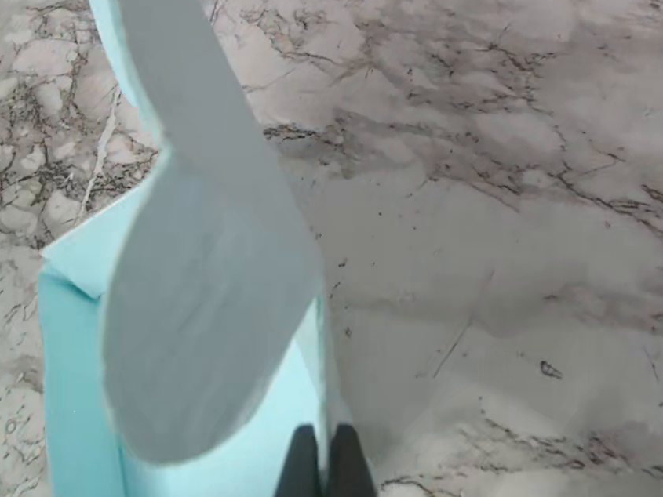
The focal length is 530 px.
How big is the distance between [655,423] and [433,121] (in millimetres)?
159

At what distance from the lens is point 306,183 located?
0.287m

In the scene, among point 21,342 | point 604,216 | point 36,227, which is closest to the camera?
point 604,216

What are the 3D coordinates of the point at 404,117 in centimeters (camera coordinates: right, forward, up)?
(4.1, 28.8, 7.0)

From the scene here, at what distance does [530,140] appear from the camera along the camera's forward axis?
265 millimetres

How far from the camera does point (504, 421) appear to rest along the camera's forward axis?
0.224m

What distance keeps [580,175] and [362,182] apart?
0.352ft

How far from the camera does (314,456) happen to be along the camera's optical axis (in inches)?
3.53

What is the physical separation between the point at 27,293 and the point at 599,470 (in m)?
0.290

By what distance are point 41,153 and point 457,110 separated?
0.269m

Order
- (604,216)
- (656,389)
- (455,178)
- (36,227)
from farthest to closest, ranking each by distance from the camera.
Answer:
(36,227) > (455,178) > (604,216) > (656,389)

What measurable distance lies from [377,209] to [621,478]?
0.465 feet

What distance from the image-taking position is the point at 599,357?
223 millimetres

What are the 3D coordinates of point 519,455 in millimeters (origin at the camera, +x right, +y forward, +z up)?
(72, 219, -72)

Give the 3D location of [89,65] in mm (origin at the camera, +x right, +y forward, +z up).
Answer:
(-176, 367, 126)

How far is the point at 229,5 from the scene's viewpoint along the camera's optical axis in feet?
1.178

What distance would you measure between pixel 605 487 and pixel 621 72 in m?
0.185

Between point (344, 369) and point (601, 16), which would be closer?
point (344, 369)

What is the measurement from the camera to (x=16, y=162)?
346 mm

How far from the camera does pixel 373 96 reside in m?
0.298

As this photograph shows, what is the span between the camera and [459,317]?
0.242 meters

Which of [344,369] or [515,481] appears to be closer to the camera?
[515,481]

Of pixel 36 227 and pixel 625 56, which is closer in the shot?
pixel 625 56
